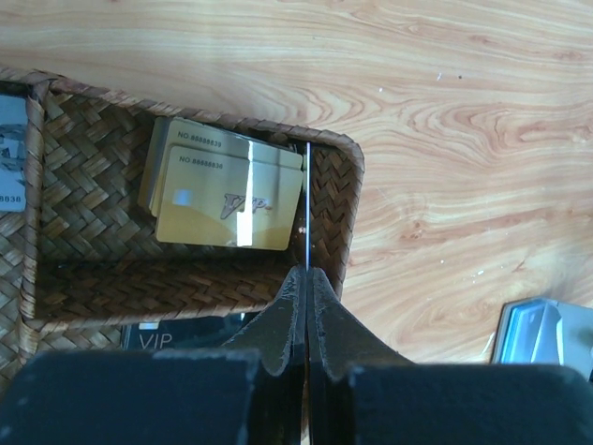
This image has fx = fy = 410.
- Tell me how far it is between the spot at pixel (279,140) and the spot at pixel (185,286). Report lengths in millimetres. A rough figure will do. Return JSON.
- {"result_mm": 110}
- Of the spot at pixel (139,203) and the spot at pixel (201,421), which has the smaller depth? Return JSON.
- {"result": "spot at pixel (201,421)"}
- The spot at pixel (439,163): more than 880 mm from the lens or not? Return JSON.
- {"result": false}
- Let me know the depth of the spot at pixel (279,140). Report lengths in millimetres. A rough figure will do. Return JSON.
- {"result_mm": 265}
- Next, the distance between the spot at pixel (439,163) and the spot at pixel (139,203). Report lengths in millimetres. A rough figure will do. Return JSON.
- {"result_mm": 257}
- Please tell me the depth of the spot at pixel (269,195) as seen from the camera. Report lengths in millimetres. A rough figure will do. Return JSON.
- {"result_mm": 256}
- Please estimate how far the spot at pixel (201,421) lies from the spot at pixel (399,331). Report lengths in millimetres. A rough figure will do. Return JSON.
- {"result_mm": 389}
